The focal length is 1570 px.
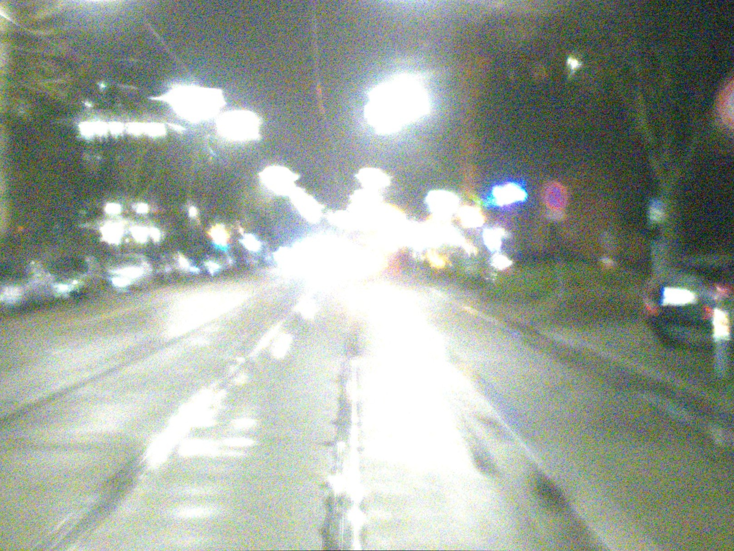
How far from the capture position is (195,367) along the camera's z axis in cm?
1918

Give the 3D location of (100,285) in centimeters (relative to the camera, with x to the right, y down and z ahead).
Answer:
(-875, 32, 5149)

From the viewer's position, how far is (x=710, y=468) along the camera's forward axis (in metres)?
11.5

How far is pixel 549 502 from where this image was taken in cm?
953

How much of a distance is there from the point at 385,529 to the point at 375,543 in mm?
319

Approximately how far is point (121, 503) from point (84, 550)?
1.39 metres

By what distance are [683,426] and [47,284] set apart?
3066 cm

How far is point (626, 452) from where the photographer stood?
1182cm

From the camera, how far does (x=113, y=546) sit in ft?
26.2

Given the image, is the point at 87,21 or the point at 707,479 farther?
the point at 87,21

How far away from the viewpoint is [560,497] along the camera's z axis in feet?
31.3

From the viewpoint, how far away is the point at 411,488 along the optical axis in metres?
10.1

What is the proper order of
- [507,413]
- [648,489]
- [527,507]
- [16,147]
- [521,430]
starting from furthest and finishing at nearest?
[16,147], [507,413], [521,430], [648,489], [527,507]

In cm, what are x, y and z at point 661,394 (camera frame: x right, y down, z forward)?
(325, 131, 1741)

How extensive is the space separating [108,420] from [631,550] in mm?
6534

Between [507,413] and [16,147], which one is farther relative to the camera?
[16,147]

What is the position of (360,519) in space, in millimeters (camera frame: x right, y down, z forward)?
(-36, 1368, 8877)

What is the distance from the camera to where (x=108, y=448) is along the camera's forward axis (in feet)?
38.7

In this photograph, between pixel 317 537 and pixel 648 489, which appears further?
pixel 648 489

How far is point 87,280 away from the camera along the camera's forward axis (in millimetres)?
51546

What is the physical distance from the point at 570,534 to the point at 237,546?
1834mm

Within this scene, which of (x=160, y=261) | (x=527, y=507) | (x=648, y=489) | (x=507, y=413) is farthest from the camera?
(x=160, y=261)

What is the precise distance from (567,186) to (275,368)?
16.5 metres
